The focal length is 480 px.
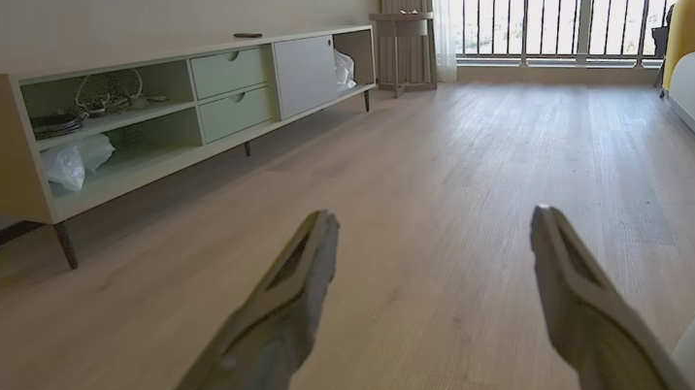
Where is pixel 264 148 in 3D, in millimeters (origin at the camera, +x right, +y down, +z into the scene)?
(-354, -204, 2185)

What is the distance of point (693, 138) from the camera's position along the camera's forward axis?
180.0cm

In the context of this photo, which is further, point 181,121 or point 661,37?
point 661,37

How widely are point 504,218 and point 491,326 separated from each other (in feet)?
1.536

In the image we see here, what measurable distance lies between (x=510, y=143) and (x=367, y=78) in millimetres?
979

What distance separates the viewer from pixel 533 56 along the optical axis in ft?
10.623

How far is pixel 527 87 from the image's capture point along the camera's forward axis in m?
2.959

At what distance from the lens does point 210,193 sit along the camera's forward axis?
1772 millimetres

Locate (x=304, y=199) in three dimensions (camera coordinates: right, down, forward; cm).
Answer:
(-13.5, 1.3, 163.6)

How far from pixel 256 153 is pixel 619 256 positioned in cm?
150.4

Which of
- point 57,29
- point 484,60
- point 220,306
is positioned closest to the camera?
point 220,306

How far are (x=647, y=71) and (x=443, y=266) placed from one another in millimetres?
2568

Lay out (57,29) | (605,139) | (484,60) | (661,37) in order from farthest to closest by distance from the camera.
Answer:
(484,60)
(661,37)
(605,139)
(57,29)

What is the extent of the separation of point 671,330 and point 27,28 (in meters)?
1.760

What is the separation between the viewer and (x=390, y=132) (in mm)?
2264

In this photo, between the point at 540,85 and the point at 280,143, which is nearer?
the point at 280,143

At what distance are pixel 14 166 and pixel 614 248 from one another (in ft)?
4.701

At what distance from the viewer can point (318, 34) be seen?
2.119 meters

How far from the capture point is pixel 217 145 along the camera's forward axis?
1694 millimetres

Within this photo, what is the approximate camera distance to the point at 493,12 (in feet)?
10.669

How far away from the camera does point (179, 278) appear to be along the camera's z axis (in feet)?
4.130

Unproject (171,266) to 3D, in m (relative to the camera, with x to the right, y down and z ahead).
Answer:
(-0.437, 0.176, 1.328)

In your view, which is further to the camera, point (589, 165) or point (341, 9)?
point (341, 9)
